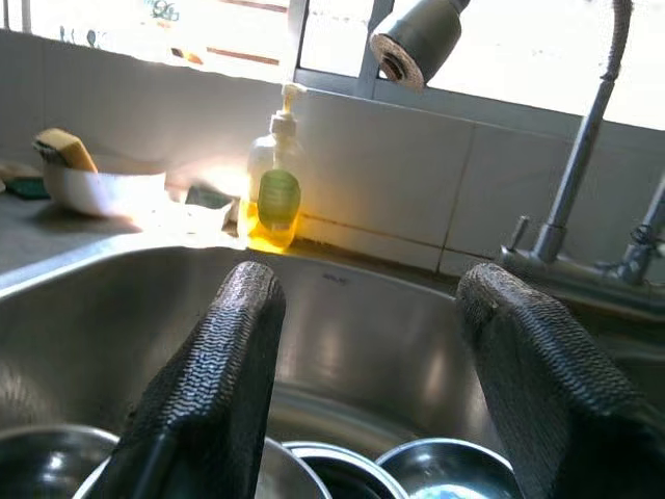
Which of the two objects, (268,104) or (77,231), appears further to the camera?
(268,104)

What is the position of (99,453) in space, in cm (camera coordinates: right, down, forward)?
(-17.4, 15.5, 31.0)

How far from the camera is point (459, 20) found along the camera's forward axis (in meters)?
0.271

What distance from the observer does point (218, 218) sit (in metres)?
0.509

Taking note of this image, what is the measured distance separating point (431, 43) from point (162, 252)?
332mm

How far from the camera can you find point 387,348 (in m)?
0.490

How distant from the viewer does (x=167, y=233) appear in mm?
486

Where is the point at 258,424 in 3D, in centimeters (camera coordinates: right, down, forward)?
(-1.3, 3.1, 7.2)

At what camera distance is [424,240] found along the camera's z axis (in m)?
0.537

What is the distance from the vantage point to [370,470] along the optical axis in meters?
0.347

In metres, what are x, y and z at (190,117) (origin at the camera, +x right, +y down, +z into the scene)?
(-0.189, -0.166, 0.552)

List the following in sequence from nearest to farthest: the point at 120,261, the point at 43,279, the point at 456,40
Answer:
the point at 456,40, the point at 43,279, the point at 120,261

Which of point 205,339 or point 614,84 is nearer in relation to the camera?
point 205,339

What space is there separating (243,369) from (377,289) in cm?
43.4

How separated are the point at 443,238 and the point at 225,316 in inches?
19.14

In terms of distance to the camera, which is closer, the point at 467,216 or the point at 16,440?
the point at 16,440

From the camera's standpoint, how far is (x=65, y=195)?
1.552ft

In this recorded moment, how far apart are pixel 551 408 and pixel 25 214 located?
1.782 feet

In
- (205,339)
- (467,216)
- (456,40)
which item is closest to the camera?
(205,339)

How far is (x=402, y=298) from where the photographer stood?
48.4cm

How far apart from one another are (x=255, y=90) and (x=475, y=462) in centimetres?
47.7

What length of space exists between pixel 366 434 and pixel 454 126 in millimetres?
371

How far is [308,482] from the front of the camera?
12.45 inches
